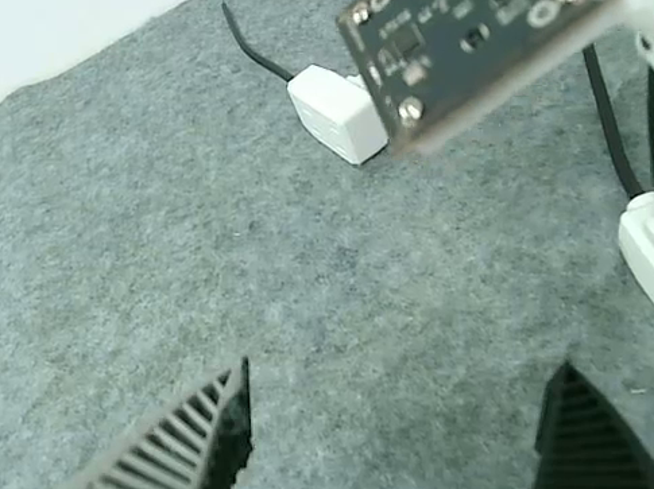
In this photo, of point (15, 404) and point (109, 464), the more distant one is point (15, 404).
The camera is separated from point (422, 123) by eleven centimetres.
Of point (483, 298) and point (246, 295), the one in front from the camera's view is point (483, 298).
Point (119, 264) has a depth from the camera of twenty-nine centimetres.
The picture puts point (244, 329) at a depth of twenty-five centimetres.
